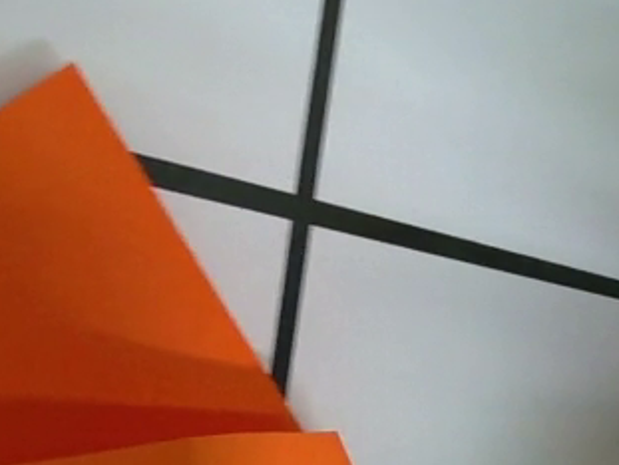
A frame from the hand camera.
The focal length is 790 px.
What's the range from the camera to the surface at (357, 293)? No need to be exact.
~129 millimetres.
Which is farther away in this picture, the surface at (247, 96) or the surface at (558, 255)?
The surface at (558, 255).
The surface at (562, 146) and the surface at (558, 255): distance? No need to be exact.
~21 millimetres.
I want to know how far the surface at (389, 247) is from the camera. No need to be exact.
~133 millimetres.
